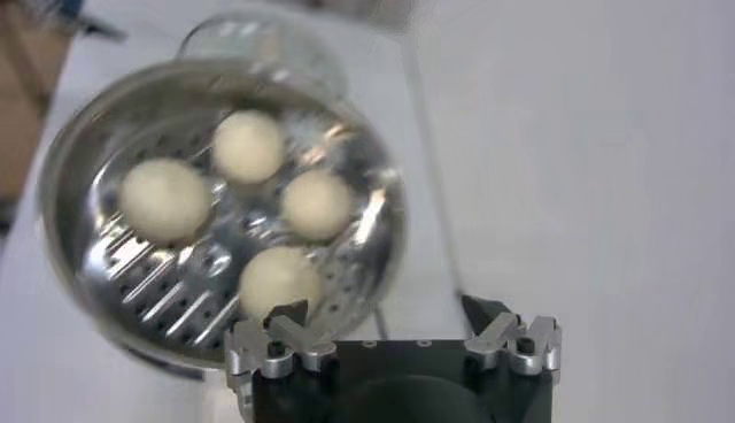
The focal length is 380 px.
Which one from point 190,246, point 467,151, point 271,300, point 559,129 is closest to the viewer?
point 271,300

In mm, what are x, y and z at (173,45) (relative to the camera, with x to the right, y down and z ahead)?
(-328, -289, 625)

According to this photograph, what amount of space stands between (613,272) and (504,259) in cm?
16.1

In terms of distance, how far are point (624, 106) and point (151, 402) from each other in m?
0.590

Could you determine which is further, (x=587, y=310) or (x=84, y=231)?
(x=587, y=310)

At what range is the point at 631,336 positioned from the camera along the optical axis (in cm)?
35.4

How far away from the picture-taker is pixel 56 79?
4.423 ft

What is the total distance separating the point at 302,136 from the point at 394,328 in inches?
11.79

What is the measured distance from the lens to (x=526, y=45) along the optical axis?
1.669 ft

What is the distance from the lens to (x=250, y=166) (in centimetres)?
38.0

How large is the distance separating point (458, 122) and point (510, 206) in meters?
0.199

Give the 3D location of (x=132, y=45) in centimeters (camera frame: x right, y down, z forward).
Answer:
(-38.1, -27.7, 59.9)

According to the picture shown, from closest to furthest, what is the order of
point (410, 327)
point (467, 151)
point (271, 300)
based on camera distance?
point (271, 300)
point (410, 327)
point (467, 151)

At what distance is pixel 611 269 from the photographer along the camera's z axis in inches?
14.83

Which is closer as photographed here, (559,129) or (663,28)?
(663,28)

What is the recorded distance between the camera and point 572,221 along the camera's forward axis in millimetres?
425

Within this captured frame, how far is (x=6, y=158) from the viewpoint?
1.174 metres

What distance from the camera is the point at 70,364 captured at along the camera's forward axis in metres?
0.407

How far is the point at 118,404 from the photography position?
406mm

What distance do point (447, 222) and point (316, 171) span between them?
32.9 centimetres

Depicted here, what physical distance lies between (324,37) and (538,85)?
458mm

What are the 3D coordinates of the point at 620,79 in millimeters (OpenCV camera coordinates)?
(253, -140, 378)

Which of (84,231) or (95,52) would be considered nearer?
(84,231)
